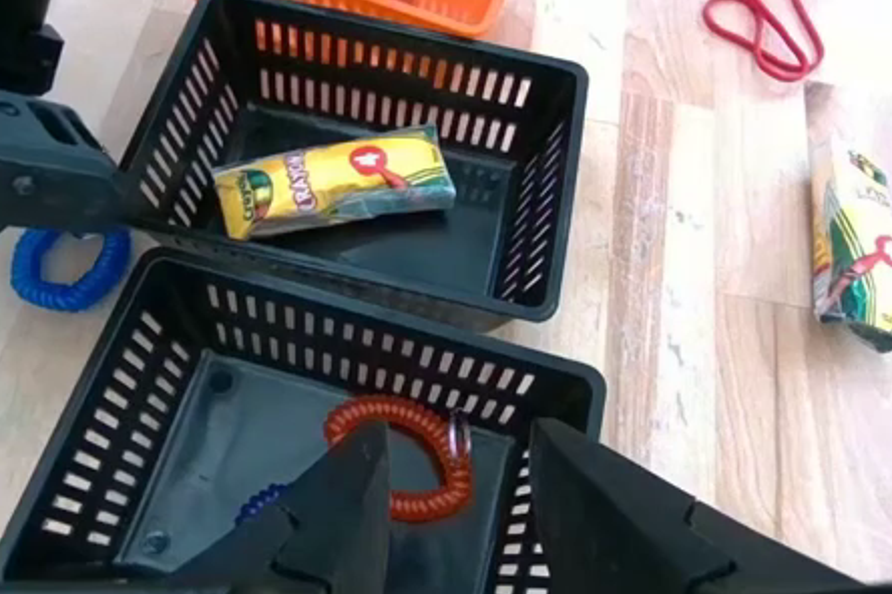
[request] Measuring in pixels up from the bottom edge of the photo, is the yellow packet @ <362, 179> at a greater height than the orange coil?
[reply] Yes.
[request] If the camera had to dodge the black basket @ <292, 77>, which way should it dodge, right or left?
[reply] Right.
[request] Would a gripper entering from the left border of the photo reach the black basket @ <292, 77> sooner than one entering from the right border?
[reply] Yes.
